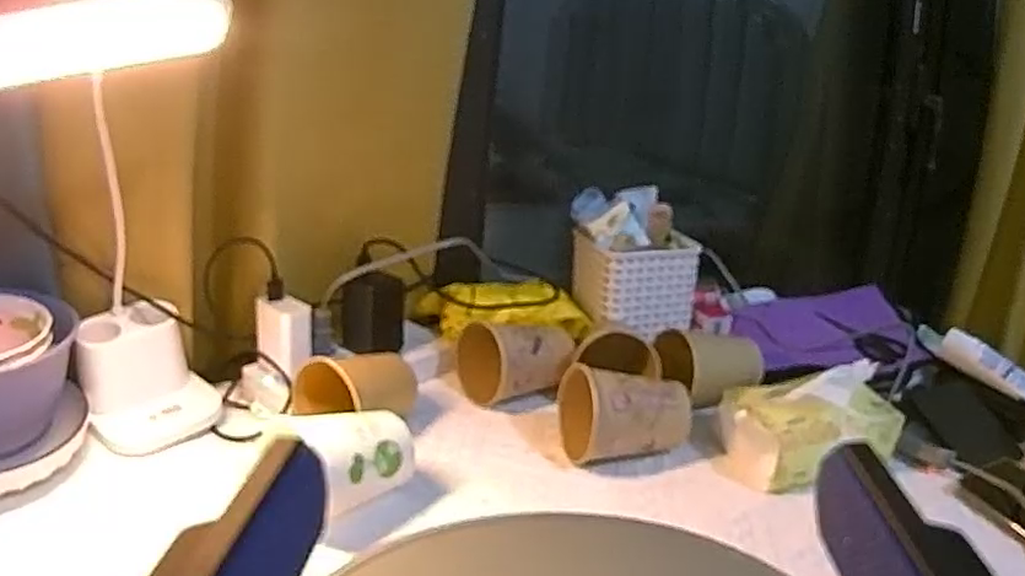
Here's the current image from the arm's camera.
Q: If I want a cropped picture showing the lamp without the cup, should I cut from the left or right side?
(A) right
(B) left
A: A
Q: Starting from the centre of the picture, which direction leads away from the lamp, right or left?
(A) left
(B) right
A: B
